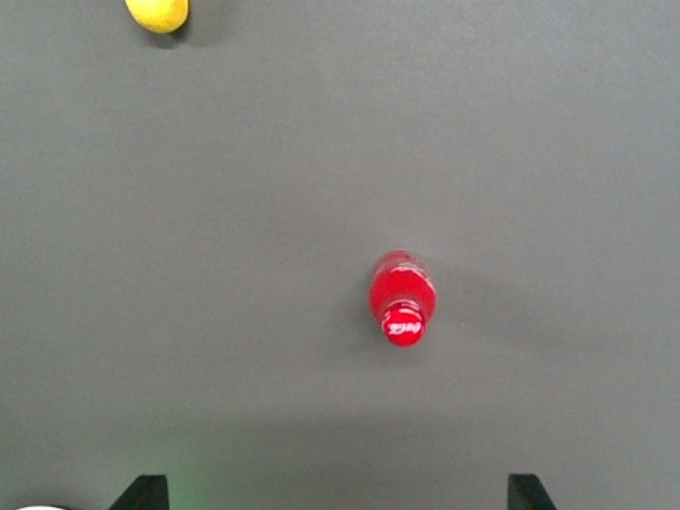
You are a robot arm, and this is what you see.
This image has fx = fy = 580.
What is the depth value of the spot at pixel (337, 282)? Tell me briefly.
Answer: 0.553 meters.
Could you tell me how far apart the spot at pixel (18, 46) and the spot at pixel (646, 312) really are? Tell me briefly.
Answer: It's about 0.636 meters.
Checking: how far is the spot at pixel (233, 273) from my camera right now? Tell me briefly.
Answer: It's 0.560 meters away.
